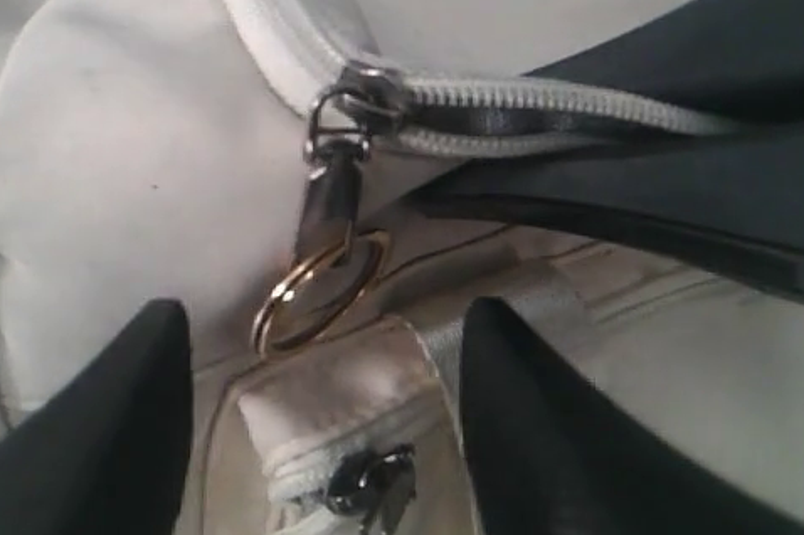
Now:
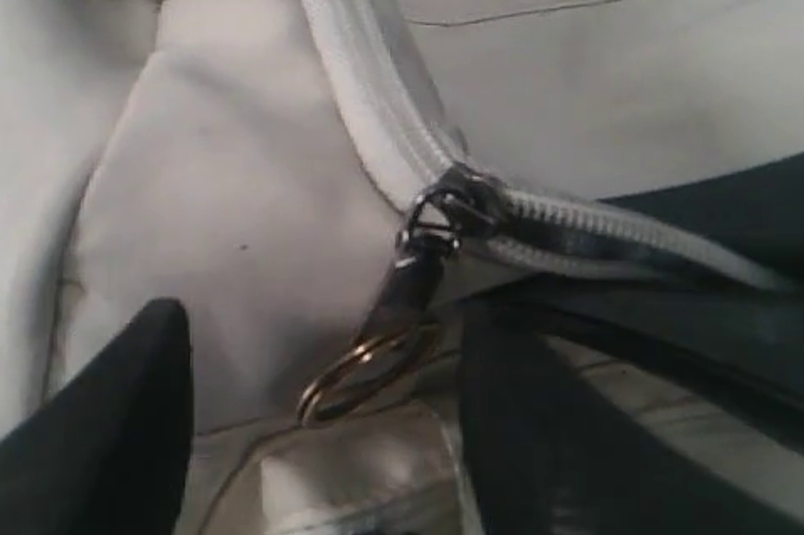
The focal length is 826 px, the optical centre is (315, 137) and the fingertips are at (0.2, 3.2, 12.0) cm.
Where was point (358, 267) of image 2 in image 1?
[279, 188]
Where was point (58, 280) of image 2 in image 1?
out of view
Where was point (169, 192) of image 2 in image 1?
[66, 144]
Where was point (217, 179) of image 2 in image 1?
[115, 122]
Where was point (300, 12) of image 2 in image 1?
out of view
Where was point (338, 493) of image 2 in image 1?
[323, 418]
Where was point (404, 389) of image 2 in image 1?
[374, 306]
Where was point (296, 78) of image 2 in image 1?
[189, 3]
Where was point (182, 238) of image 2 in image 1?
[89, 188]
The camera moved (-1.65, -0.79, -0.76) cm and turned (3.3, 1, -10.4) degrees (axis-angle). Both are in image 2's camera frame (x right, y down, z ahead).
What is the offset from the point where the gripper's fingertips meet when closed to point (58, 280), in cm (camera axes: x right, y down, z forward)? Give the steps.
In image 1: out of view, so can't triangulate
Depth ≈ 14.2 cm
Right of the camera = (x - centre x) × depth / focal length = (58 - 315) × 14.2 / 826 = -4.4 cm
Down from the camera = (y - centre y) × depth / focal length = (280 - 137) × 14.2 / 826 = 2.5 cm
From the fingertips = (right, down, depth) - fingertips = (-4.4, 2.5, 14.2) - (0.2, 3.2, 12.0) = (-4.6, -0.7, 2.2) cm
If I closed now, would that point be between the fingertips? no
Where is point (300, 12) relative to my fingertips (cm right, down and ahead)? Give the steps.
In image 1: out of view, so can't triangulate
Depth ≈ 16.1 cm
Right of the camera = (x - centre x) × depth / focal length = (300 - 315) × 16.1 / 826 = -0.3 cm
Down from the camera = (y - centre y) × depth / focal length = (12 - 137) × 16.1 / 826 = -2.4 cm
From the fingertips = (right, down, depth) - fingertips = (-0.3, -2.4, 16.1) - (0.2, 3.2, 12.0) = (-0.5, -5.6, 4.1) cm
If I closed now, would that point be between the fingertips? no
